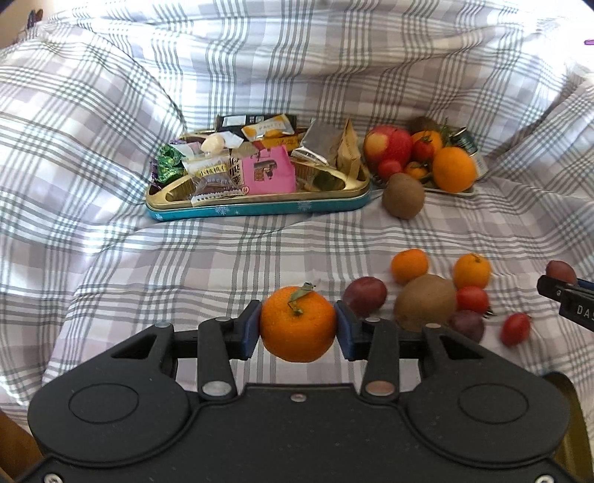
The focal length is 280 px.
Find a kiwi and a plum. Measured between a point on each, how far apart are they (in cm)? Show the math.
Kiwi: at (425, 302), depth ≈ 21.2 cm
Plum: at (364, 296), depth ≈ 23.4 cm
Difference across the image ≈ 4.9 cm
Depth difference = 23.4 - 21.2 = 2.2 cm
Straight-line distance = √(difference across the image² + depth difference²) = √(4.9² + 2.2²) = 5.4 cm
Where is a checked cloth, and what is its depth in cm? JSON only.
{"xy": [92, 148], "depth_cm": 27.4}
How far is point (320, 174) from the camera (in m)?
0.334
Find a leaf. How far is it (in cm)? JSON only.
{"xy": [299, 295], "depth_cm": 13.0}
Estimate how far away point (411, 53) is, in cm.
31.7
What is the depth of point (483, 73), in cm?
33.1
